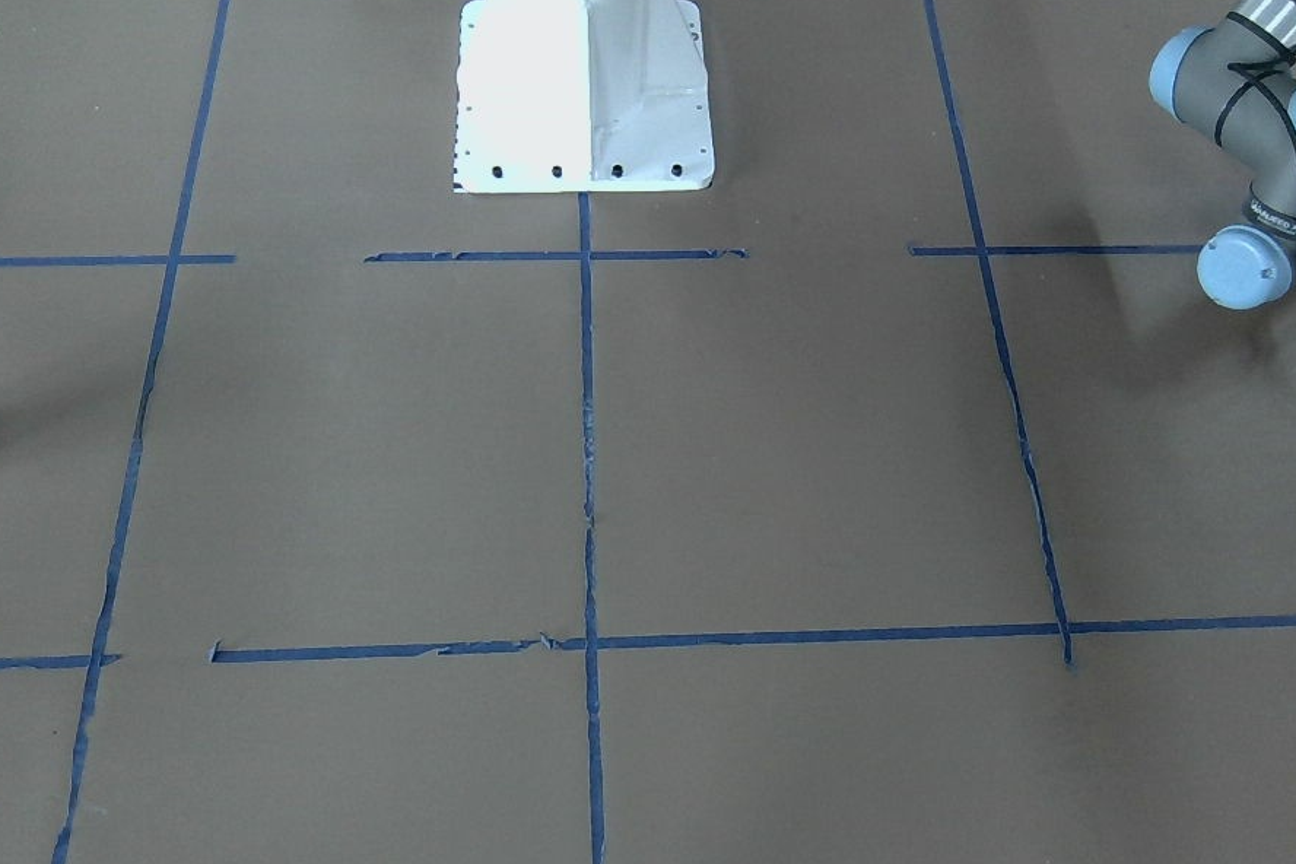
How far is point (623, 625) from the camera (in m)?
0.84
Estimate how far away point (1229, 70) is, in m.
0.89
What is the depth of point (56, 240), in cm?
97.7
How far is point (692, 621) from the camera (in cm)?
84.6
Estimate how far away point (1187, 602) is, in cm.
88.0
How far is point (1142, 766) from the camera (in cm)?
81.2
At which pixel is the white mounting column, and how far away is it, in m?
(559, 91), 0.997 m
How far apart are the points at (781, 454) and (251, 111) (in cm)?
66.9
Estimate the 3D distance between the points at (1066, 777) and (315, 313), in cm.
78.3
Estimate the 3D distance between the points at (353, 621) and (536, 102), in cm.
56.8
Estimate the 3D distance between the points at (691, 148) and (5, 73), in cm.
72.6
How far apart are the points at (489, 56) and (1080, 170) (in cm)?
63.0
